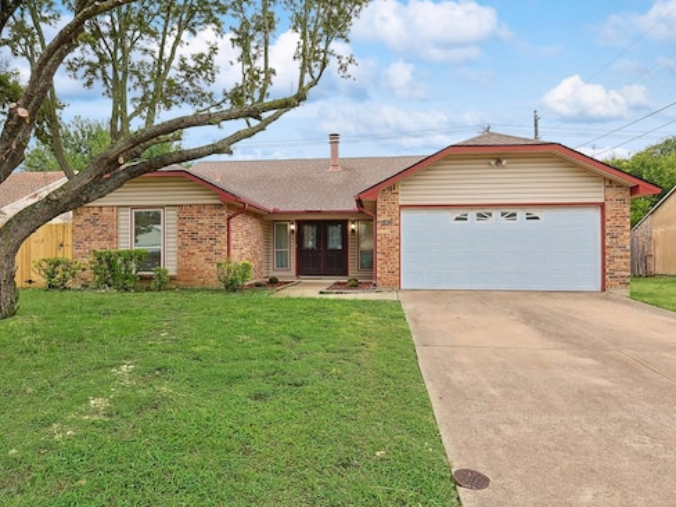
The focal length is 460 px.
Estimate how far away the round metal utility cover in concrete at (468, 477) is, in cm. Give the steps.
Opposite edges: (452, 475), (489, 483)
Real size ~ 22.5 cm
Apparent size = sqrt((489 - 452)**2 + (483 - 475)**2) = 38 px
Distance = focal length * real size / apparent size = 460 * 22.5 / 38 = 272.4 cm
